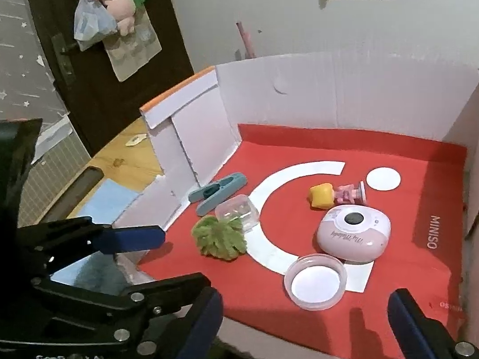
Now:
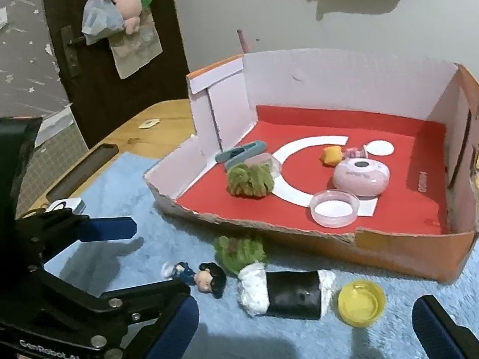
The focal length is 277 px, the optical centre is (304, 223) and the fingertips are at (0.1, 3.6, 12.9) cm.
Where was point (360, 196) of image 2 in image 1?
[350, 261]
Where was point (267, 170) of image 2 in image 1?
[237, 226]
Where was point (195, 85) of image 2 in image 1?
[153, 118]
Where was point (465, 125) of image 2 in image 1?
out of view
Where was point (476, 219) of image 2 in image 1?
out of view
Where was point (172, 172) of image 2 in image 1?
[139, 221]
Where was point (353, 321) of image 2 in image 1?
out of view
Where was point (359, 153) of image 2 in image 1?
[355, 192]
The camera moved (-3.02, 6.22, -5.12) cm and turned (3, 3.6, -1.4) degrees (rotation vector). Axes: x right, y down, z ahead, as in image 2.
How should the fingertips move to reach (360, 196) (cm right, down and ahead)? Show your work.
Match in image 1: (350, 261)
Lens distortion: small
With the camera's turn undone = (350, 261) rotated by (-3, -3.6, 1.4) degrees = (331, 276)
Parallax in y = 276 − 196 = 80 px
Pixels from centre = 276 − 223 = 53 px
Depth = (focal length × move down − pixels from centre × move ahead) ÷ parallax = (277 × 6.22 − 53 × (-5.12)) ÷ 80 = (1722.94 − (-271.36)) ÷ 80 = 1994.3 ÷ 80 = 24.9 cm
Right of the camera = (x − centre x) × depth ÷ focal length = (360 − 304) × 24.9 ÷ 277 = 5.0 cm
Down from the camera = (y − centre y) × depth ÷ focal length = (196 − 223) × 24.9 ÷ 277 = -2.4 cm
Offset = (right, down, depth) − fingertips = (5.0, -2.4, 24.9) − (0.1, 3.6, 12.9) = (4.9, -6.0, 12.0) cm
Would closing now pinch that exact spot? no
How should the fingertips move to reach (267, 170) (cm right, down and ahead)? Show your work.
Match in image 1: (237, 226)
Lens distortion: small
With the camera's turn undone = (237, 226) rotated by (-3, -3.6, 1.4) degrees = (218, 239)
Parallax in y = 239 − 170 = 69 px
Pixels from centre = 239 − 223 = 16 px
Depth = (focal length × move down − pixels from centre × move ahead) ÷ parallax = (277 × 6.22 − 16 × (-5.12)) ÷ 69 = (1722.94 − (-81.92)) ÷ 69 = 1804.86 ÷ 69 = 26.2 cm
Right of the camera = (x − centre x) × depth ÷ focal length = (267 − 304) × 26.2 ÷ 277 = -3.5 cm
Down from the camera = (y − centre y) × depth ÷ focal length = (170 − 223) × 26.2 ÷ 277 = -5.0 cm
Offset = (right, down, depth) − fingertips = (-3.5, -5.0, 26.2) − (0.1, 3.6, 12.9) = (-3.6, -8.6, 13.3) cm
Would closing now pinch that exact spot? no
